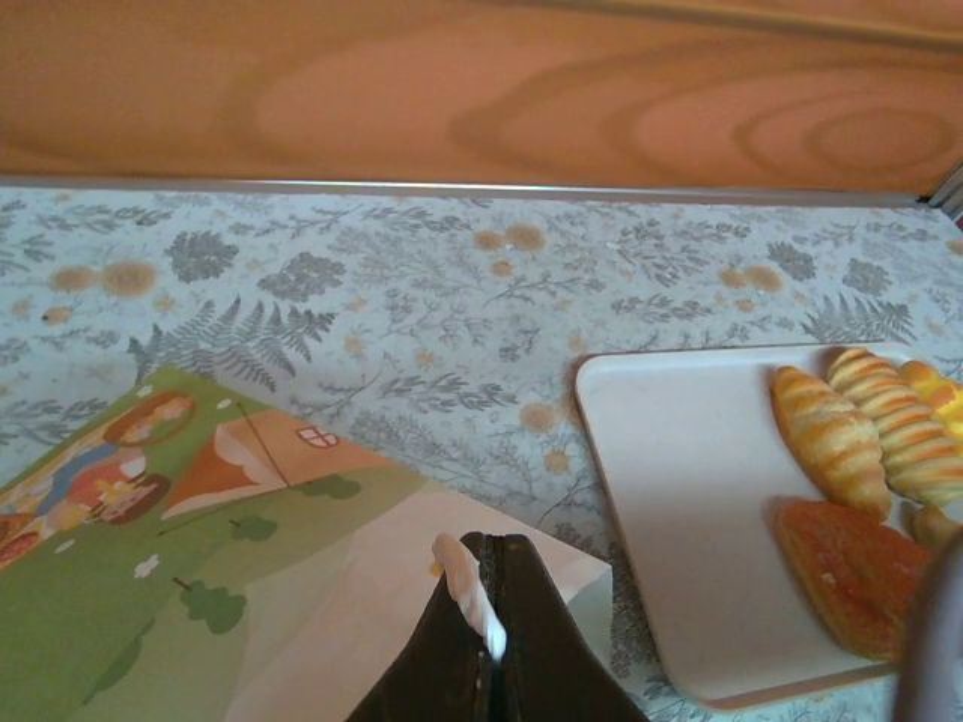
Would the gripper, opening to 45mm, be too small for the croissant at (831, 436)? (yes/no)
yes
To be centred horizontally in the shot, must the croissant move to the right or to the left?
left
right or left: to end up in the horizontal centre of the frame, which way does the tray at (697, 465) move?
left
